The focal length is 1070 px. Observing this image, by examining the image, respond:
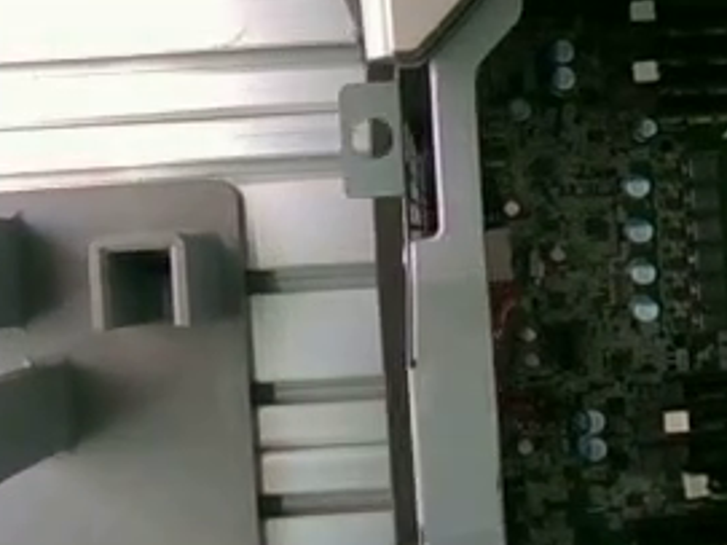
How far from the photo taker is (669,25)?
0.348 metres

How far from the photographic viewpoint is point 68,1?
389 mm

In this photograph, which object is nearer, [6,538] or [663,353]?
[663,353]

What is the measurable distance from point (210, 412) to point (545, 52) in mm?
171

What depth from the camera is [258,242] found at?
386 millimetres

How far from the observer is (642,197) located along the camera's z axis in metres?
0.353

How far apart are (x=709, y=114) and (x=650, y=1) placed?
0.045 m

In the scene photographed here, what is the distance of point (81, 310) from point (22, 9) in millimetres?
110

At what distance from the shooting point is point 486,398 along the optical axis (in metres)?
0.210

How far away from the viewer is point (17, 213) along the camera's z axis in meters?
0.387

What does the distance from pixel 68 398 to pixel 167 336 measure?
0.040 m

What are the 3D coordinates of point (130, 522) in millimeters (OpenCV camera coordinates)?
(-80, 86, 386)

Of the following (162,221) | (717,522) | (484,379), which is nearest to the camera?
(484,379)

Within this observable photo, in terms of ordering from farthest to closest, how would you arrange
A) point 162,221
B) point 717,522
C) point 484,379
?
point 162,221 → point 717,522 → point 484,379

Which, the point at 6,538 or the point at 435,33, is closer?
the point at 435,33

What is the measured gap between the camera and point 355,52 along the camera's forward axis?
15.03 inches

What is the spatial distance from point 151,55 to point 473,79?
0.194m

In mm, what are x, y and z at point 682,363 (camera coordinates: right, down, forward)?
(108, 31, 354)

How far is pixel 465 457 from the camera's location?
8.30 inches

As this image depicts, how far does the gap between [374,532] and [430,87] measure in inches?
8.14

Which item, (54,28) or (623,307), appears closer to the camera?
(623,307)

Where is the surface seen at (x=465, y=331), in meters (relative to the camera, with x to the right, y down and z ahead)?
(0.021, 0.012, 0.215)

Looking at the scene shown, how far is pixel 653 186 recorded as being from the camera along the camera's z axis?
35.2 centimetres
